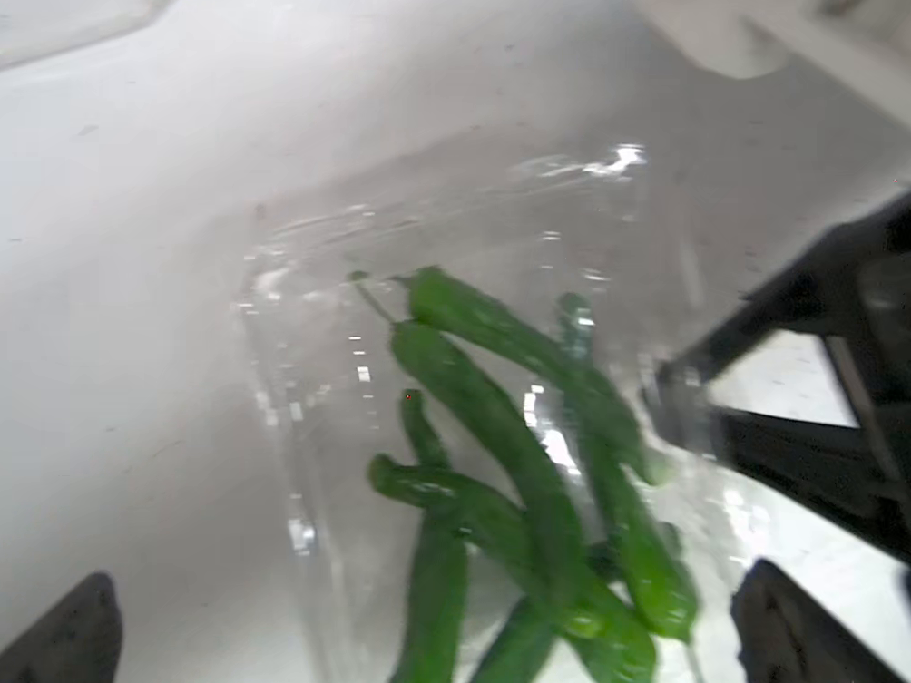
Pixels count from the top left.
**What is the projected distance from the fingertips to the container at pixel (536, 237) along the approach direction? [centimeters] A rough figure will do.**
18 cm

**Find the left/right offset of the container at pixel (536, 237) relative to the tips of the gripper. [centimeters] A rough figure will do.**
5 cm right

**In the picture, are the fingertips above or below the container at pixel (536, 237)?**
below

